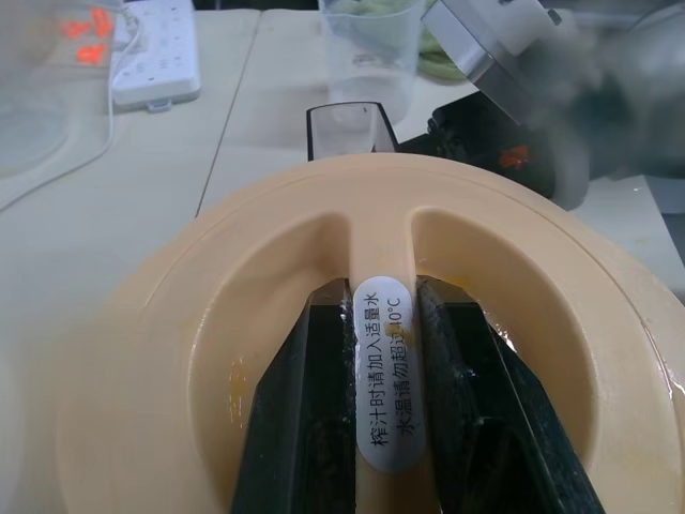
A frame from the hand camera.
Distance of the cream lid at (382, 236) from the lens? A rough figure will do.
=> 10 centimeters
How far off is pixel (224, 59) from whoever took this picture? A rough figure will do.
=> 47 centimeters
